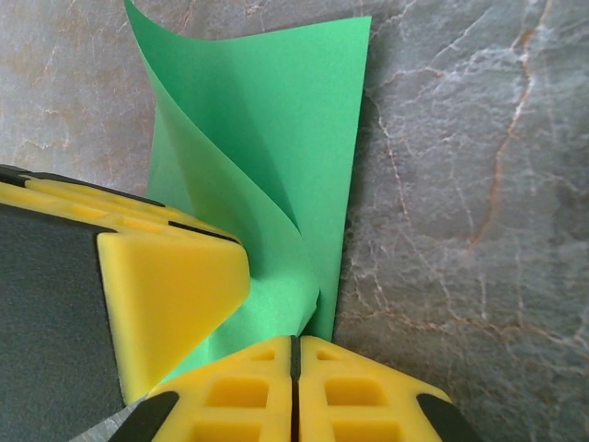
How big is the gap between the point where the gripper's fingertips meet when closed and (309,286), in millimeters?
19

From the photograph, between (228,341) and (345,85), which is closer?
(345,85)

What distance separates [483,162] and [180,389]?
0.068 meters

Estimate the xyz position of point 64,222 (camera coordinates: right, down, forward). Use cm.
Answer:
(-4.2, 0.1, 6.5)

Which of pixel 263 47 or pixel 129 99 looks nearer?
pixel 263 47

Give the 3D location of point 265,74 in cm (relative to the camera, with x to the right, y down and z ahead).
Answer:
(-0.8, -3.7, 9.2)

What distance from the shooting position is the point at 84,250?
2.56 inches

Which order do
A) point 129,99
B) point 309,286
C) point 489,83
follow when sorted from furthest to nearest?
1. point 129,99
2. point 309,286
3. point 489,83

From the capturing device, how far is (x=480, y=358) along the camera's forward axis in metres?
0.066

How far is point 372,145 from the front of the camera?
7.8cm

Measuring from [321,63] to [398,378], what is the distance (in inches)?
2.68

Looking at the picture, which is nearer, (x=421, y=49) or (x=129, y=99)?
(x=421, y=49)

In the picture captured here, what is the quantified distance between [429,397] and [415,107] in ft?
0.177

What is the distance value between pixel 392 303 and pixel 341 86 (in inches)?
1.91

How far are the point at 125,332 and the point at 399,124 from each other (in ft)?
0.224

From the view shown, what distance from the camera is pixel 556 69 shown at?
56 mm

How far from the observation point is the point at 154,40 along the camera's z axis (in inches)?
4.22

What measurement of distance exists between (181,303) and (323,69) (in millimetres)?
60

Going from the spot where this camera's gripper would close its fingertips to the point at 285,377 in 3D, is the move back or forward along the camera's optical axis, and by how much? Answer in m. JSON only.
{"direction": "back", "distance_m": 0.024}

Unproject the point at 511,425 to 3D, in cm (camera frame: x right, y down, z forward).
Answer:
(3.8, 3.7, 6.4)

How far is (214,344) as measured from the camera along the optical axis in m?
0.111

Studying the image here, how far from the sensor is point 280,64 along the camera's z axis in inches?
3.48

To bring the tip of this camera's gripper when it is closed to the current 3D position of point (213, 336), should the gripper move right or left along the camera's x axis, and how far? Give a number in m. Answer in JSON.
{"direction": "left", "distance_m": 0.027}

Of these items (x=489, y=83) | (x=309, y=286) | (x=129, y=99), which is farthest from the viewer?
(x=129, y=99)

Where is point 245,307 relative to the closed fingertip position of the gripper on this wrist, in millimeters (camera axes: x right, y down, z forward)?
(-16, -9, 11)

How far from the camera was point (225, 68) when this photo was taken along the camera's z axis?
0.330 ft

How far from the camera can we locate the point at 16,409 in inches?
2.58
